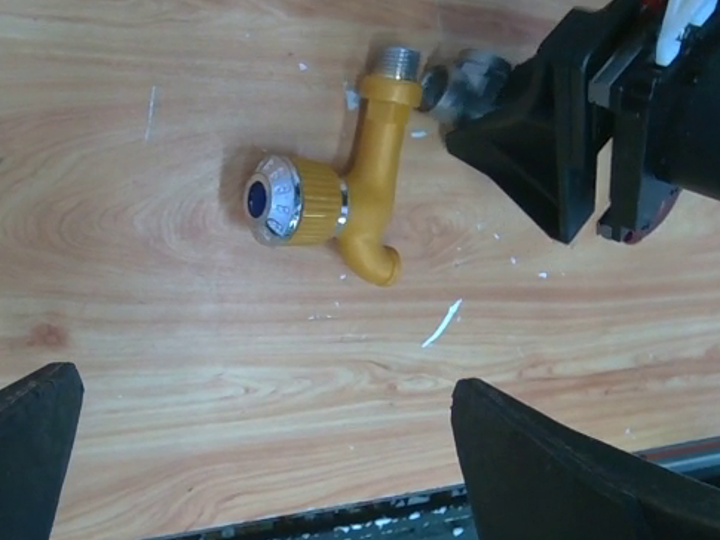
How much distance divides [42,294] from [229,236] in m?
0.086

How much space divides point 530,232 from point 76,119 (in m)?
0.252

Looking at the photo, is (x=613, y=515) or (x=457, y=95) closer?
(x=613, y=515)

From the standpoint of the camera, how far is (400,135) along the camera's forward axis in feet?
0.970

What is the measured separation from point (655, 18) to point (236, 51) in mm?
153

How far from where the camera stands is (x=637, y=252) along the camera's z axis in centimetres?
43.1

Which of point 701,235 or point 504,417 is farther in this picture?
point 701,235

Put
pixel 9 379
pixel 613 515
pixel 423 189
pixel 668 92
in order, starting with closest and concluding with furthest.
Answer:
pixel 613 515 < pixel 668 92 < pixel 9 379 < pixel 423 189

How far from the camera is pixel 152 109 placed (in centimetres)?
25.8

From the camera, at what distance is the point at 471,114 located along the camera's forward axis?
1.036ft

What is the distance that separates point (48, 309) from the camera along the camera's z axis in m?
0.257

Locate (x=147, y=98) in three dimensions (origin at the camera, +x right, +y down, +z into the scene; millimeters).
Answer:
(-87, -70, 256)

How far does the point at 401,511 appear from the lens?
1.301 ft

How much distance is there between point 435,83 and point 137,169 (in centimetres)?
14.4

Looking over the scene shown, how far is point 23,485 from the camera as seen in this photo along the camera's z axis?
106 mm

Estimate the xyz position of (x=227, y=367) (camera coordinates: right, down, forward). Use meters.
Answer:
(-0.065, 0.048, 0.308)

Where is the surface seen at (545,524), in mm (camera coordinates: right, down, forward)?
(28, 39, 100)

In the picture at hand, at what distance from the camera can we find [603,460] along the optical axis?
0.319 feet

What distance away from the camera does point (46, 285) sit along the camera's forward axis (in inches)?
10.02

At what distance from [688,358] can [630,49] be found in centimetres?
33.8

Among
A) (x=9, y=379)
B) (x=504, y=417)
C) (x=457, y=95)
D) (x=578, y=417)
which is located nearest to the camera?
(x=504, y=417)

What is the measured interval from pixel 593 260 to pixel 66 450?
350 mm

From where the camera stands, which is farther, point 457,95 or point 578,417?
point 578,417
